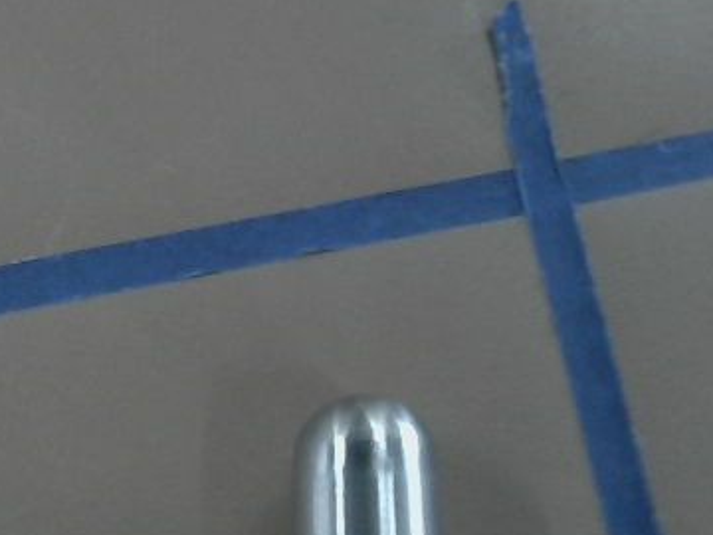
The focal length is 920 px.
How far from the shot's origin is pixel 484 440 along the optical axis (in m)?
0.180

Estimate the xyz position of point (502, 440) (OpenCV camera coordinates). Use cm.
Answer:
(2.8, 3.3, 18.0)

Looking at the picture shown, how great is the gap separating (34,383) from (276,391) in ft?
0.156

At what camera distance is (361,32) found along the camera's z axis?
197 millimetres

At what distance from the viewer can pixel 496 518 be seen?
0.177 m

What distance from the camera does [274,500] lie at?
17.6cm

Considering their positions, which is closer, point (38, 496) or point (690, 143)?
point (38, 496)

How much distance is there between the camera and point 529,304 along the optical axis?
0.610 ft

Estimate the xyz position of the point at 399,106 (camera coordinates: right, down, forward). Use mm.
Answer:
(9, -34, 194)

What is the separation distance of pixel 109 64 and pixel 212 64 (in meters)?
0.022

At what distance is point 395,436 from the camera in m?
0.162

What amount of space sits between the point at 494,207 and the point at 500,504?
0.058 meters

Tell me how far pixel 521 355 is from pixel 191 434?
0.218 ft

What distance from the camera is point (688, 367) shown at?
7.28 inches

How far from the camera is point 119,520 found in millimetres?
174

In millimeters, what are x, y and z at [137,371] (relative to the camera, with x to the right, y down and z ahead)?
(-43, 20, 180)

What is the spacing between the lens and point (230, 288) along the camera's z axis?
0.604 ft

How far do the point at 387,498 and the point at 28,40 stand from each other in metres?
0.121
